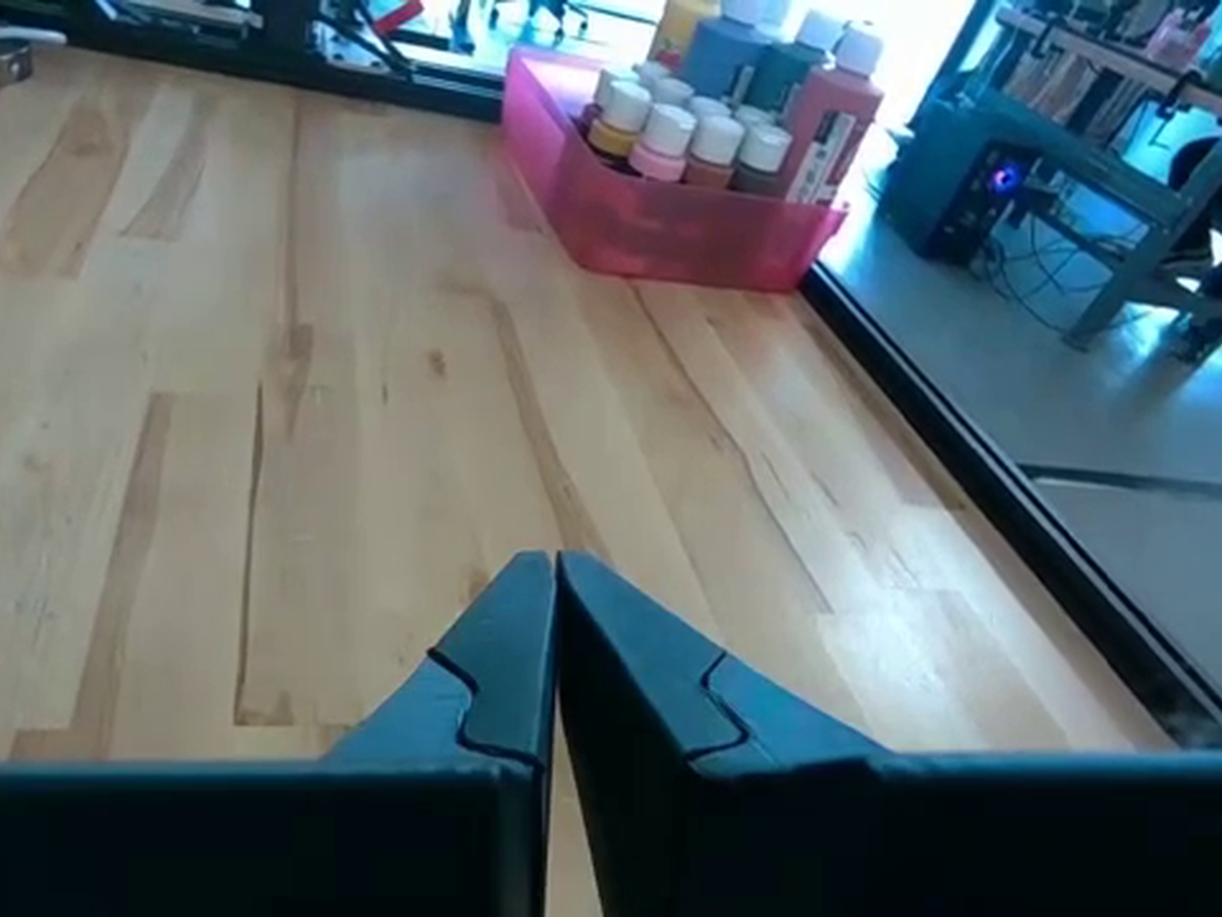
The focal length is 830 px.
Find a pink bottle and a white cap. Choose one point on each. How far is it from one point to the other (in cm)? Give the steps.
Pink bottle: pixel (838, 100), depth ≈ 49.1 cm
White cap: pixel (668, 128), depth ≈ 48.5 cm
Gap across the image ≈ 10.5 cm
Depth gap = 49.1 − 48.5 = 0.6 cm
Straight-line distance = √(gap across the image² + depth gap²) = √(10.5² + 0.6²) = 10.5 cm
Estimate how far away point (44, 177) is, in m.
0.461
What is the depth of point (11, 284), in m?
0.378
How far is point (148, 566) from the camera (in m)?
0.278
